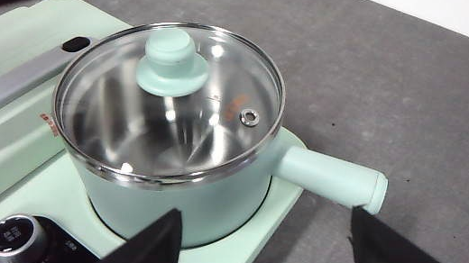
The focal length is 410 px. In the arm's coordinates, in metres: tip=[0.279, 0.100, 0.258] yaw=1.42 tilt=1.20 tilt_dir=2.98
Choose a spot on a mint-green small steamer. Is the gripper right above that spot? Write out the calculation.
Mint-green small steamer: pixel (196, 196)
Where the gripper would land: below the picture
Gap right in the picture ≈ -0.039 m
Gap up in the picture ≈ 0.086 m
Picture right, in the arm's axes = (cos(yaw), sin(yaw)) = (cos(1.42), sin(1.42)) = (0.150, 0.989)
Picture up, in the arm's axes = (-sin(yaw), cos(yaw)) = (-0.989, 0.150)
Move = gap right * picture right + gap up * picture up = -0.039 * (0.150, 0.989) + 0.086 * (-0.989, 0.150) = (-0.091, -0.026) m
New position = tip + move = (0.279, 0.100) + (-0.091, -0.026) = (0.188, 0.074) m
Length of the move = sqrt((-0.091)^2 + (-0.026)^2) = 0.095 m
Lined up (within 0.02 m)? 0.095 >= 0.02, so no
